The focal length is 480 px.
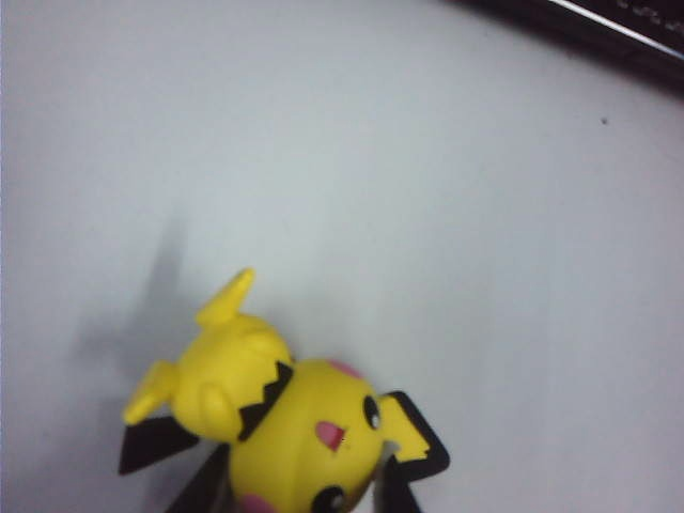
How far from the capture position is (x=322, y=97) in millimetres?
147

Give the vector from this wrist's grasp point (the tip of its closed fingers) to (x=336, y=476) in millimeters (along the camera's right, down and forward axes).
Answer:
(7, 0, -11)

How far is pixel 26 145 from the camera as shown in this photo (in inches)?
4.29

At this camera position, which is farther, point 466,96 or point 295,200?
point 466,96

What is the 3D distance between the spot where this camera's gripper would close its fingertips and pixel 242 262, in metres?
0.052

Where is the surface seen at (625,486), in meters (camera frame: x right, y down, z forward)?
(0.100, 0.083, 0.177)

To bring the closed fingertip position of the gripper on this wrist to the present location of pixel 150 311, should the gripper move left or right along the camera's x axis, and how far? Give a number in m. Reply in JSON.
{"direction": "left", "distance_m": 0.038}

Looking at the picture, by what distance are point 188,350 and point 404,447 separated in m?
0.056

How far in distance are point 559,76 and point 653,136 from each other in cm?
6.2

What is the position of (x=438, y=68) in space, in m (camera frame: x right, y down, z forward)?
(0.031, -0.066, 0.170)

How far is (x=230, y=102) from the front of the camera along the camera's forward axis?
133 mm

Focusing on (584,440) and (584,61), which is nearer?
(584,440)

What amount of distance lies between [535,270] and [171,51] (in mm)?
136

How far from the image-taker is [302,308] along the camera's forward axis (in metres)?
0.132

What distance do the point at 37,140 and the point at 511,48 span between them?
16.5 centimetres

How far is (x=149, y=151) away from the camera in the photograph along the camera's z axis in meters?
0.121

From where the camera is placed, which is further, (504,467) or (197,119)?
(504,467)

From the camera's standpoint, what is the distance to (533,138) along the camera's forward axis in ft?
0.614

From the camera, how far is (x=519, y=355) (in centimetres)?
16.5

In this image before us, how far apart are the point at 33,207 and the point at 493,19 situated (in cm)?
16.9

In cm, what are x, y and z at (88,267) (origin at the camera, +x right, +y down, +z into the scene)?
(-6.0, 0.2, 11.0)

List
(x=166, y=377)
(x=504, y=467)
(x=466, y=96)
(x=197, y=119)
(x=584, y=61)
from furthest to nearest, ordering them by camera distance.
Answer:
(x=584, y=61)
(x=466, y=96)
(x=504, y=467)
(x=197, y=119)
(x=166, y=377)

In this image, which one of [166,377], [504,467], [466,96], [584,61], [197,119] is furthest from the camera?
[584,61]

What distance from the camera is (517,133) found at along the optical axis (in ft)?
0.602

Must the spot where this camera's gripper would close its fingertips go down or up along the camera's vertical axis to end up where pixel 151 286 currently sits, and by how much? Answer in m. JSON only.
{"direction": "up", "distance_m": 0.031}

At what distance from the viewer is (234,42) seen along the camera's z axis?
137mm

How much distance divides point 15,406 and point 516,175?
0.538ft
